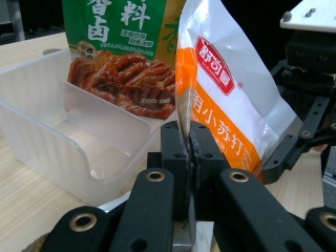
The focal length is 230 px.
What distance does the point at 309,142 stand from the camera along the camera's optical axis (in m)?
0.182

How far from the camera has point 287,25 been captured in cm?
20.4

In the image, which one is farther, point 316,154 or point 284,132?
point 316,154

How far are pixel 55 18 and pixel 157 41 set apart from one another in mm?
2207

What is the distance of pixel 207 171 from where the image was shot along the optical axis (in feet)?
0.264

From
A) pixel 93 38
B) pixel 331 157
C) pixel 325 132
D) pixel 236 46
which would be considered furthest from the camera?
pixel 331 157

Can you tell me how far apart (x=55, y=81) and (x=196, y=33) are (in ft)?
0.685

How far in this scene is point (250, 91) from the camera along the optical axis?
0.169 meters

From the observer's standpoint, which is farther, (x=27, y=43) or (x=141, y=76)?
(x=27, y=43)

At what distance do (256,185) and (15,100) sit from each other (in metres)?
0.250

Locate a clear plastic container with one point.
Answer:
(19, 105)

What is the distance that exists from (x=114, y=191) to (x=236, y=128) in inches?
5.08

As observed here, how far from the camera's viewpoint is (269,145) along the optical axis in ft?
0.609

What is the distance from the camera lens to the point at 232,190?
6.6 cm

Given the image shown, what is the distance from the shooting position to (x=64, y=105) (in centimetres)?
29.3

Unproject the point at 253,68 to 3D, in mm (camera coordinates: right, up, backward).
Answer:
(62, 42, -168)

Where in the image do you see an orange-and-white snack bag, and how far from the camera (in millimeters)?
(234,100), 160 millimeters

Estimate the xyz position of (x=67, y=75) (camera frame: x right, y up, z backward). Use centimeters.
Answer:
(-12.6, 6.4, -28.3)

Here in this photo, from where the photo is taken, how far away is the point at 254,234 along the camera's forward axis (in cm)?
5.1
